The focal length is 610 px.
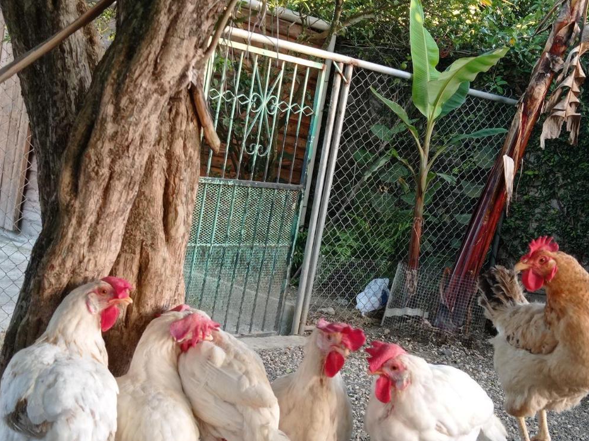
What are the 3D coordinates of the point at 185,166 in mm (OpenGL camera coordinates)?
(-427, 212, -2385)

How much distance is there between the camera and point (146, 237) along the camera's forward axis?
238cm

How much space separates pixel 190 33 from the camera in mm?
2010

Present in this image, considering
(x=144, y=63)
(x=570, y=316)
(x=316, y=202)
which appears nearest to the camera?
(x=144, y=63)

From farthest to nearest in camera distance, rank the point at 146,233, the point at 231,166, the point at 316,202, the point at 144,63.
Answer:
the point at 231,166 > the point at 316,202 > the point at 146,233 > the point at 144,63

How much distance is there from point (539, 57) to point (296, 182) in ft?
10.1

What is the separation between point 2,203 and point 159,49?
6.51 metres

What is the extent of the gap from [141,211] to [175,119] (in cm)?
38

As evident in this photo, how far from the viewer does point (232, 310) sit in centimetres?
560

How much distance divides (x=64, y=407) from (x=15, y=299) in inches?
173

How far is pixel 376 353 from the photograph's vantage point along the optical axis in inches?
101

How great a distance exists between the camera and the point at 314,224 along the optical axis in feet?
18.8

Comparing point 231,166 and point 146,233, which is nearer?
point 146,233

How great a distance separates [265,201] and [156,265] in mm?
3080

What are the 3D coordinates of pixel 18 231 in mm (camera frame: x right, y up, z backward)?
(-3424, -140, -7567)

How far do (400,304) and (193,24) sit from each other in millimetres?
5053

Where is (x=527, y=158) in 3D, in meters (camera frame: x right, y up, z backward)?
(2.72, 0.72, -7.10)

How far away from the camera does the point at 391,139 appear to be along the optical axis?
7.37m

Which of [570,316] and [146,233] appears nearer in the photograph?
[146,233]

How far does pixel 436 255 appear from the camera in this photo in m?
7.53

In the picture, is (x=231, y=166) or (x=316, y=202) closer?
(x=316, y=202)

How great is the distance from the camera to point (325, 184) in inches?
225

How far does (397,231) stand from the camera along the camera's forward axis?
7.49 meters
